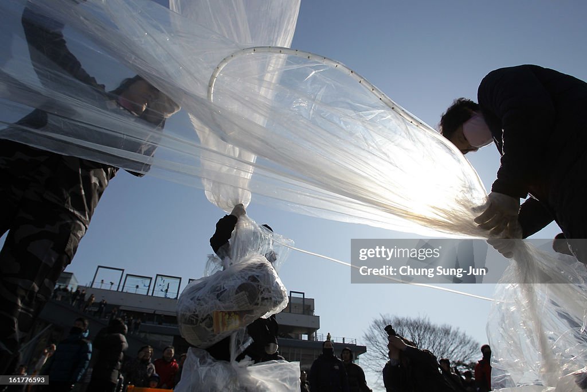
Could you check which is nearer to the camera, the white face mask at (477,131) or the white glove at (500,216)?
white glove
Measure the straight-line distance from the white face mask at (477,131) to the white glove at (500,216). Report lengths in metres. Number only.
0.54
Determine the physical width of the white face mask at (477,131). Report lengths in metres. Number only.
0.15
